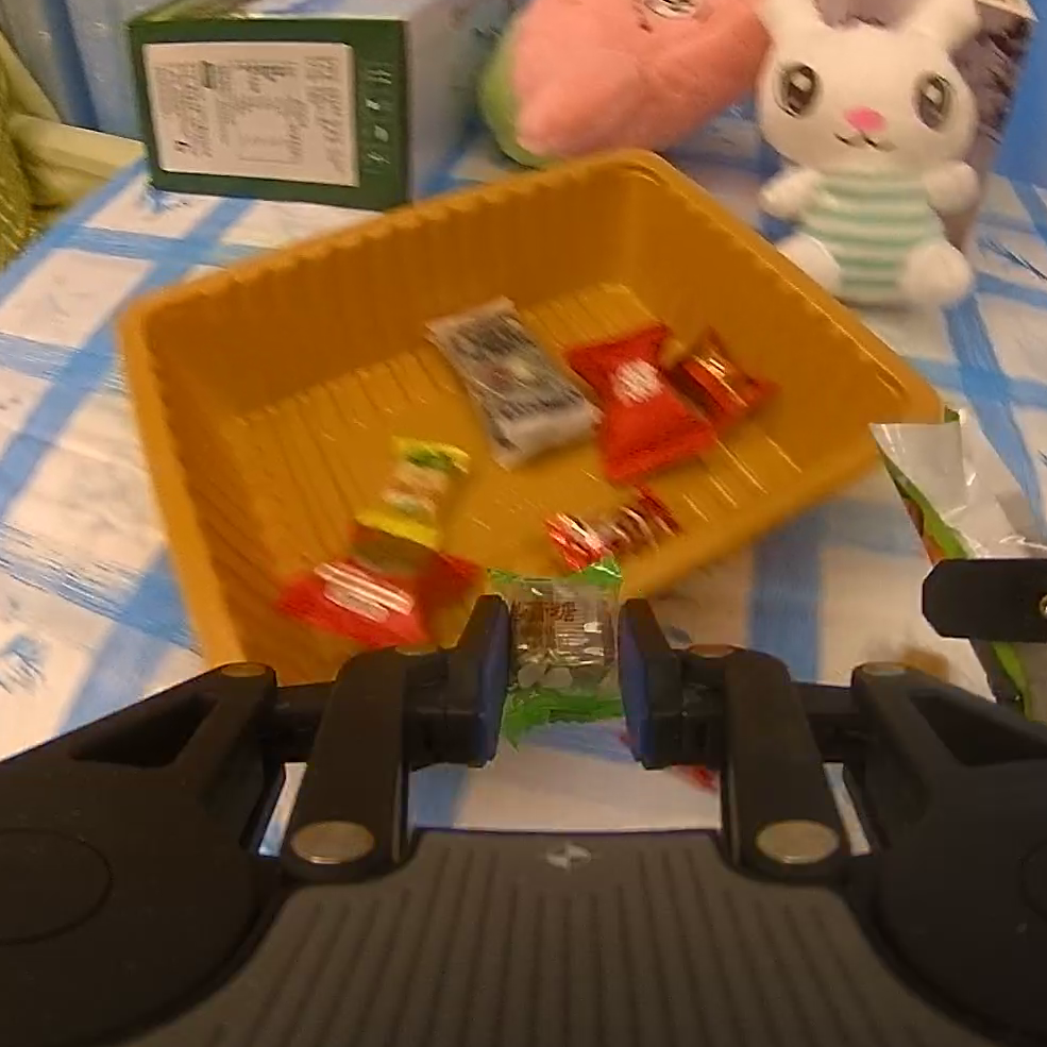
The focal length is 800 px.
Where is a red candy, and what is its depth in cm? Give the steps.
Location: (648, 428)
Endpoints: (620, 337), (664, 465)
Size in pixels = √((664 - 620)² + (465 - 337)²) = 135 px
True size ≈ 6.0 cm
Distance from the camera = focal length · true size / size in pixels = 800 · 6.0 / 135 = 35.6 cm
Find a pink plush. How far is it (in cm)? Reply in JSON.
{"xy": [607, 60], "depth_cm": 45.3}
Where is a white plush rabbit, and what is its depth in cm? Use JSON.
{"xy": [873, 112], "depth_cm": 37.0}
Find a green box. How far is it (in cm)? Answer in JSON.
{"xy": [318, 73], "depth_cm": 42.2}
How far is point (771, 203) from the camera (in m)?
0.424
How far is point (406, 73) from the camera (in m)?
0.417
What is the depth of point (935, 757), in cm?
7.0
